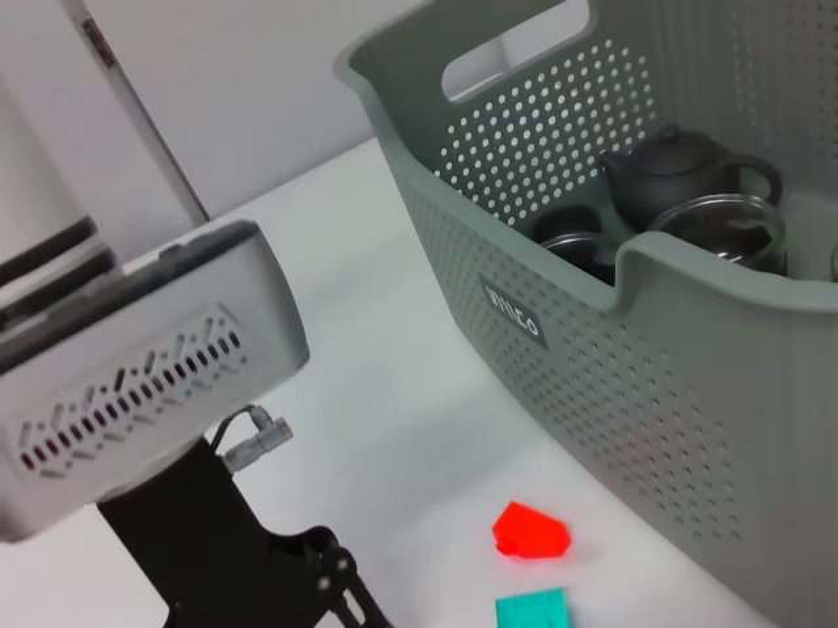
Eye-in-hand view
Q: Sweeping across the picture rightward, which of the small red block seen at 528,533 or the dark teapot gets touched last?
A: The dark teapot.
Q: With the least rotation, the arm should get the dark teapot off the edge of the image. Should the camera yaw right or left?
A: Left.
Q: Rotate the picture 90 degrees clockwise: which edge, top or bottom, is the grey-green storage bin seen at 685,378 now closer to?
A: Bottom.
